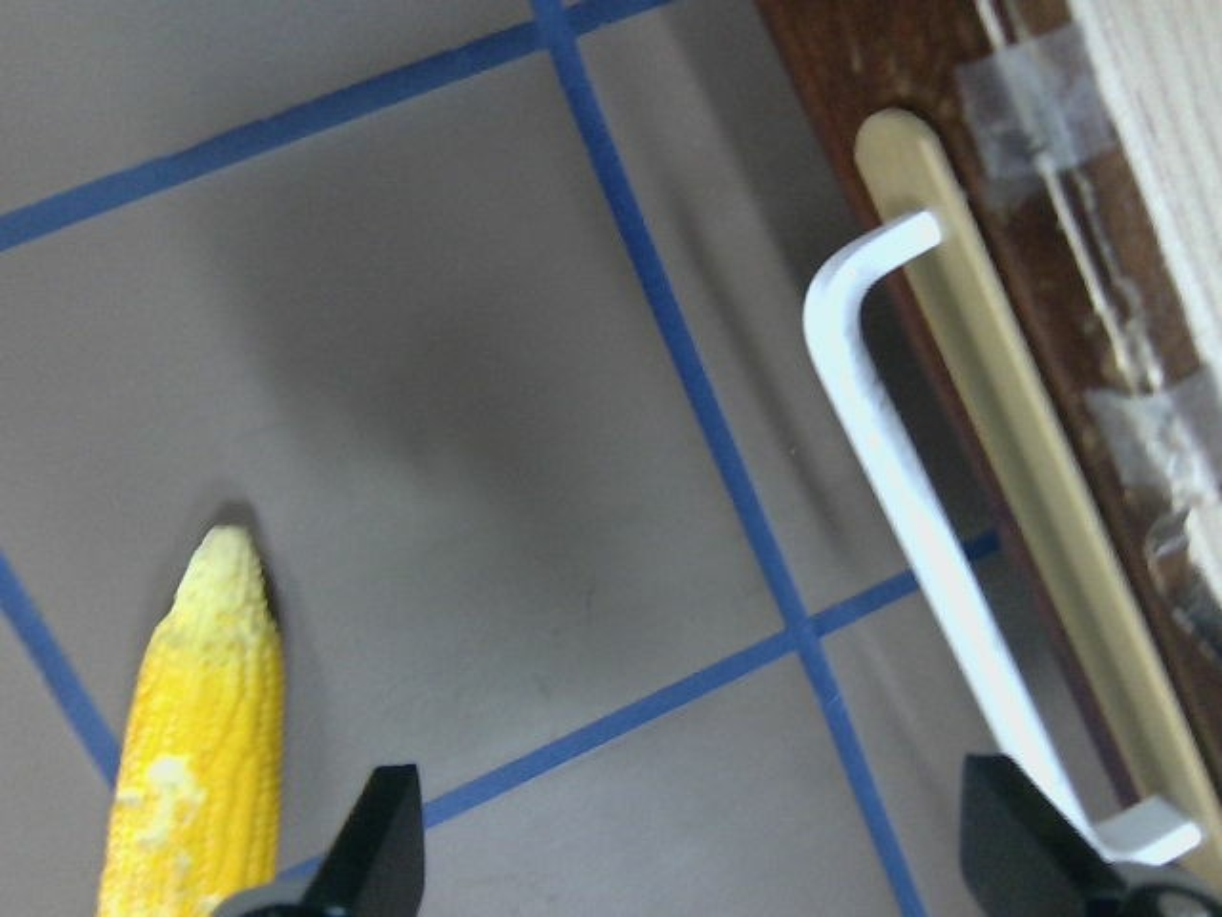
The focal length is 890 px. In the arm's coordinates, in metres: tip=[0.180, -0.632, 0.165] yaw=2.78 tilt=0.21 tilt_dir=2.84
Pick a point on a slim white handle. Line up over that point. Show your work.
Slim white handle: at (1152, 831)
Spot straight below the gripper: (557, 576)
Error right in the picture ≈ 0.126 m
Error up in the picture ≈ -0.041 m
Picture right, in the arm's axes = (cos(yaw), sin(yaw)) = (cos(2.78), sin(2.78)) = (-0.935, 0.354)
Picture up, in the arm's axes = (-sin(yaw), cos(yaw)) = (-0.354, -0.935)
Move = error right × picture right + error up × picture up = 0.126 × (-0.935, 0.354) + (-0.041) × (-0.354, -0.935) = (-0.103, 0.083) m
New position = tip + move = (0.180, -0.632) + (-0.103, 0.083) = (0.077, -0.549) m
Length of the move = √((-0.103)² + 0.083²) = 0.132 m
Lined up to begin with (within 0.02 m)? 0.132 ≥ 0.02, so no
